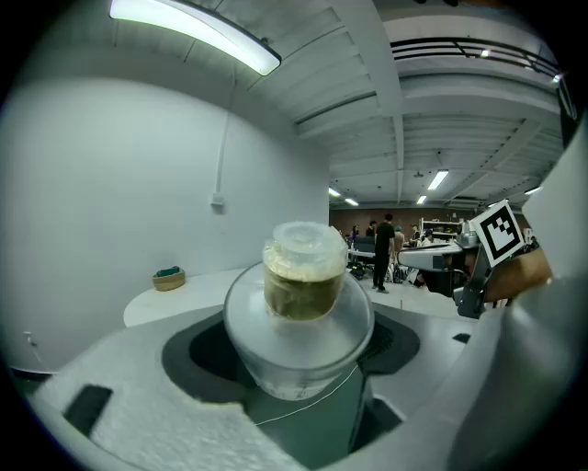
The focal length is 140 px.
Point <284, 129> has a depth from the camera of 59.1 inches.
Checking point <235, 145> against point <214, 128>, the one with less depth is point <214, 128>.
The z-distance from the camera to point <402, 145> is 60.3 inches.
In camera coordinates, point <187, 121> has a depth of 28.3 inches.
